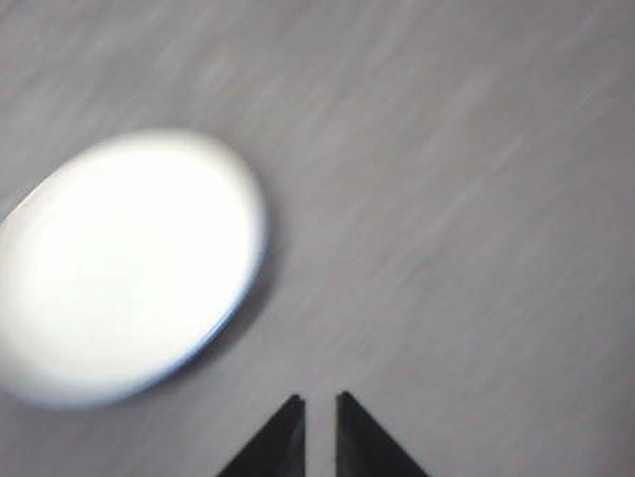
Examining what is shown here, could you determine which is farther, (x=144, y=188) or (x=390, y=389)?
(x=144, y=188)

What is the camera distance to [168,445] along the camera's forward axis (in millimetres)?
401

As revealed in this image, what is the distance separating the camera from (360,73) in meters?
0.582

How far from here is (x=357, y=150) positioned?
52.5cm

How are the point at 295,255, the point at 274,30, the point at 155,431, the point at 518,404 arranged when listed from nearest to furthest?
the point at 518,404 → the point at 155,431 → the point at 295,255 → the point at 274,30

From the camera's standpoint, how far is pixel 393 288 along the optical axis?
439mm

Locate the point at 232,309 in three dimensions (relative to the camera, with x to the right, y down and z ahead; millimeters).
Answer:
(-60, 51, 446)

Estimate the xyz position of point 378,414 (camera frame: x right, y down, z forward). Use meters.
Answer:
(0.038, 0.110, 0.388)

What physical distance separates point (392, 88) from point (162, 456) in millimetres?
358

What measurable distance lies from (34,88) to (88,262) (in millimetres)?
263

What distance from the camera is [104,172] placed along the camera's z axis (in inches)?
21.68

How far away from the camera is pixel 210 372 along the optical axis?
42.6 cm

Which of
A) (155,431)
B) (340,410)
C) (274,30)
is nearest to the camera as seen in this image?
(340,410)

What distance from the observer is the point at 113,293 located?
1.543ft

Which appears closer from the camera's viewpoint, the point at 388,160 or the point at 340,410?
the point at 340,410

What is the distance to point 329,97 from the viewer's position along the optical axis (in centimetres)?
57.1

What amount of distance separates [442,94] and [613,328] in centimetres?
24.8

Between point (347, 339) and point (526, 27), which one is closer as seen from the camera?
point (347, 339)

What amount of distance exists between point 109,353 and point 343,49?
1.157ft

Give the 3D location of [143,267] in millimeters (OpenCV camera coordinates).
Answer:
(-132, 22, 477)

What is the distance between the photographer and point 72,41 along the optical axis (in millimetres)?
694

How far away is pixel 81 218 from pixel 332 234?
210mm

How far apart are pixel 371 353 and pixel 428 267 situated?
0.076 meters
